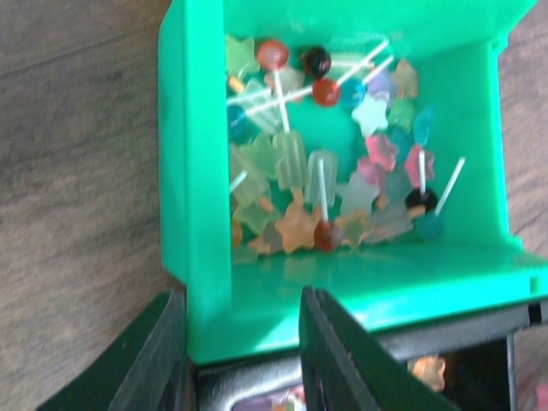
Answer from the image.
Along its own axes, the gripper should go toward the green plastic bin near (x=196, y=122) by 12 mm left and 40 mm up.
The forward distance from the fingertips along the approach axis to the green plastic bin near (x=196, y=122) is 22 mm.
